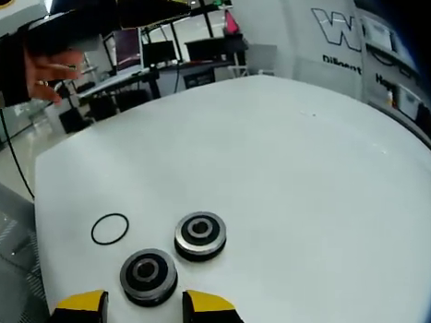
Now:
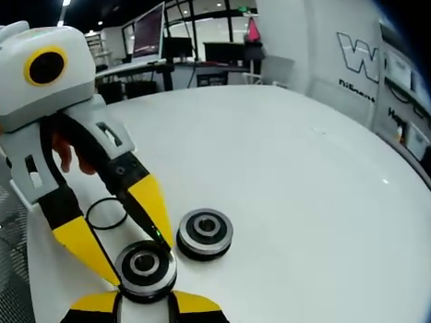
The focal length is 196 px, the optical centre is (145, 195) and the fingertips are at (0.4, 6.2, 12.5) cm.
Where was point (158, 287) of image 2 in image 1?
[160, 290]
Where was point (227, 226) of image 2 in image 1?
[220, 225]
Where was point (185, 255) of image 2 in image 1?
[184, 257]
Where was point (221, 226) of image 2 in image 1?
[213, 226]
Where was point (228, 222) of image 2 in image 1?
[220, 222]
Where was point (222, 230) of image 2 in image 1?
[215, 230]
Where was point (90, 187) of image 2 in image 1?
[92, 206]
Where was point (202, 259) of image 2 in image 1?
[199, 260]
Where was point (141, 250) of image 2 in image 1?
[142, 258]
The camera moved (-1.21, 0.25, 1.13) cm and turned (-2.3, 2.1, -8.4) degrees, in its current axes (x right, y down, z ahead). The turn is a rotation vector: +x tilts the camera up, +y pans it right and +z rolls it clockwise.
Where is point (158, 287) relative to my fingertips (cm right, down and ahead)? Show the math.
In image 1: (160, 290)
Lens distortion: small
Corrected for the turn = (160, 290) rotated by (2.3, -2.1, 8.4) degrees = (139, 281)
Shift in x = 139 - 158 = -19 px
Pixels from centre = 139 - 145 = -6 px
Depth = (focal length × move right - pixels from centre × move ahead) / shift = (196 × (-1.21) - (-6) × 1.13) / (-19) = (-237.16 - (-6.78)) / (-19) = -230.38 / (-19) = 12.1 cm
Right of the camera ≈ 0.9 cm
Down from the camera ≈ 6.2 cm
From the fingertips = (right, down, depth) - fingertips = (0.9, 6.2, 12.1) - (0.4, 6.2, 12.5) = (0.5, 0.0, -0.4) cm
Would the fingertips close on that exact spot? yes
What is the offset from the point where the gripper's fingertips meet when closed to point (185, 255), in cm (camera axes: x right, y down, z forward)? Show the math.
In image 1: (184, 257)
Lens distortion: small
Corrected for the turn = (184, 257) rotated by (2.3, -2.1, 8.4) degrees = (167, 253)
Shift in x = 167 - 185 = -18 px
Pixels from centre = 167 - 145 = 22 px
Depth = (focal length × move right - pixels from centre × move ahead) / shift = (196 × (-1.21) - 22 × 1.13) / (-18) = (-237.16 - 24.86) / (-18) = -262.02 / (-18) = 14.6 cm
Right of the camera ≈ 3.2 cm
Down from the camera ≈ 4.7 cm
From the fingertips = (right, down, depth) - fingertips = (3.2, 4.7, 14.6) - (0.4, 6.2, 12.5) = (2.8, -1.5, 2.1) cm
Would the fingertips close on that exact spot? no
